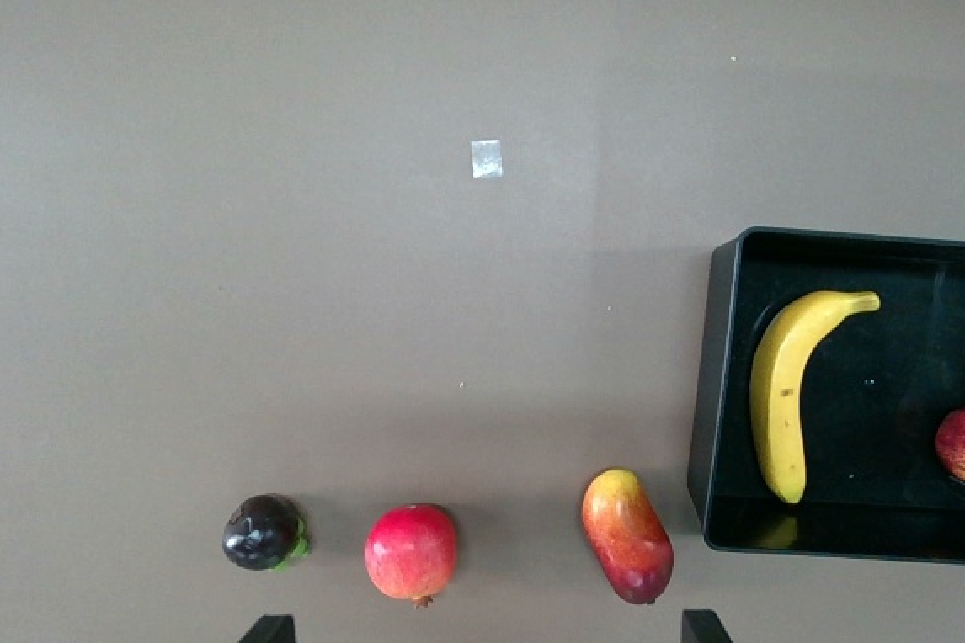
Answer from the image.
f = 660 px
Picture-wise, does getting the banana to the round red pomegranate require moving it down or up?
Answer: down
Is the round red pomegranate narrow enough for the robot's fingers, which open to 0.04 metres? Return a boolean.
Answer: false
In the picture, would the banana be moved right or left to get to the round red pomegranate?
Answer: left
